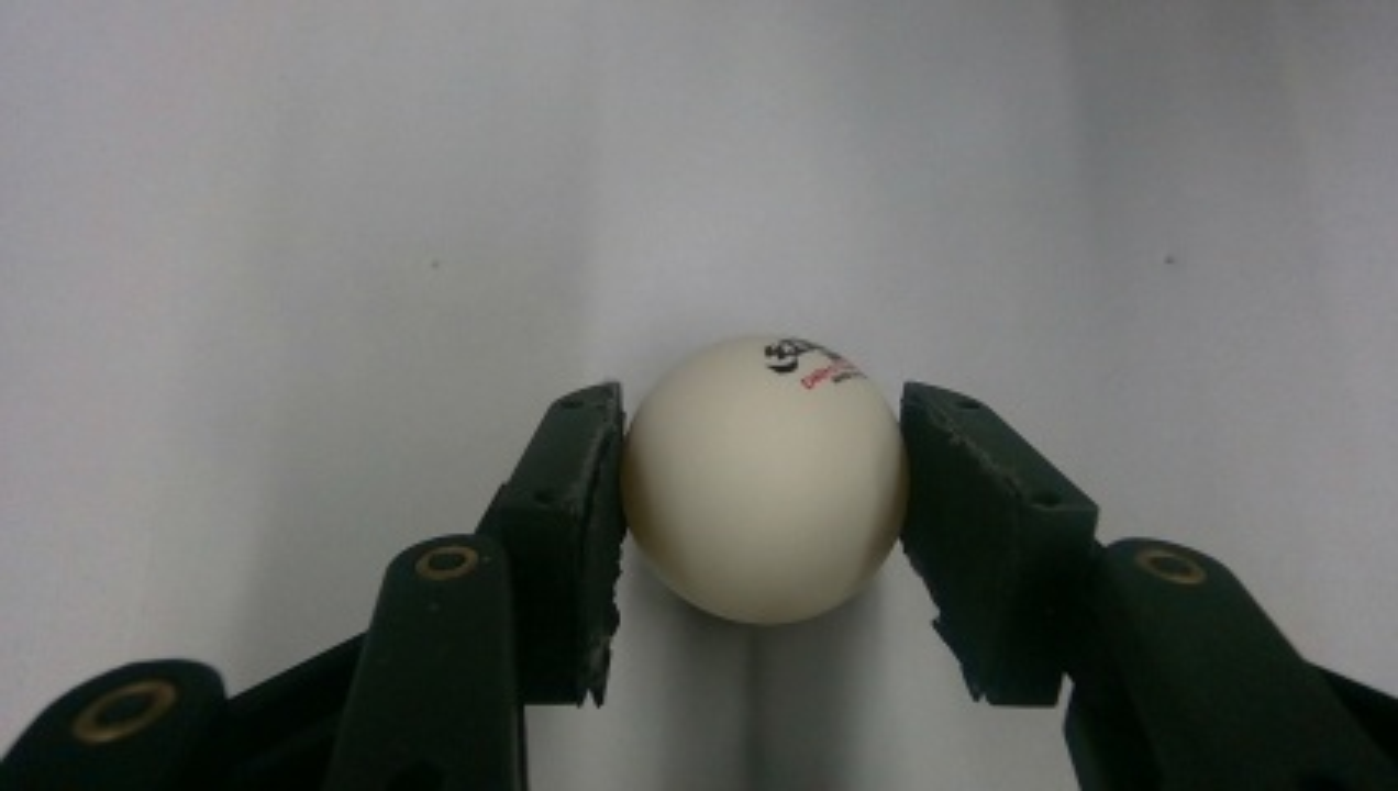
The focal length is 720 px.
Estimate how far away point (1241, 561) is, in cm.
11.8
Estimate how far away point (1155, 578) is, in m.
0.06
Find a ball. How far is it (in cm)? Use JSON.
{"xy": [763, 479], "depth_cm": 7.2}
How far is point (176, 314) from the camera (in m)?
0.13
